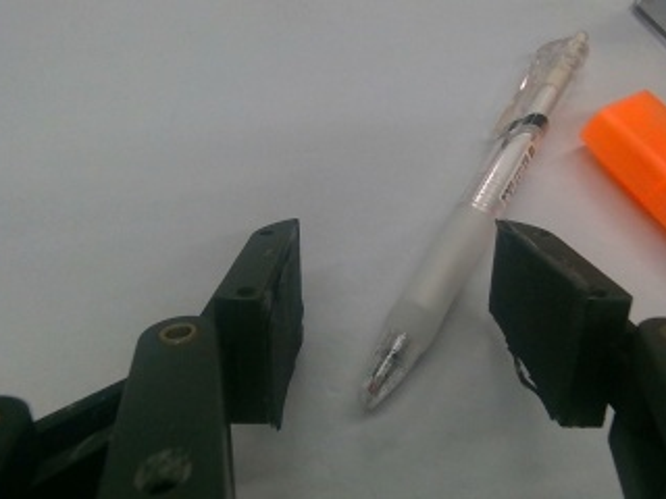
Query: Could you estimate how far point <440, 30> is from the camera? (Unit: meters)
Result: 0.164 m
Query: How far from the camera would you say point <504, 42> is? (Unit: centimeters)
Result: 16.2 cm
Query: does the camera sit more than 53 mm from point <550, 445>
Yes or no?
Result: yes
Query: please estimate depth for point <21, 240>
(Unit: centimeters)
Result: 11.6 cm
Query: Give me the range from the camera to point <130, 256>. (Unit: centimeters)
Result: 11.5 cm
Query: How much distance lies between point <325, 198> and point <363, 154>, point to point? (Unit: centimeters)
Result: 1.9 cm
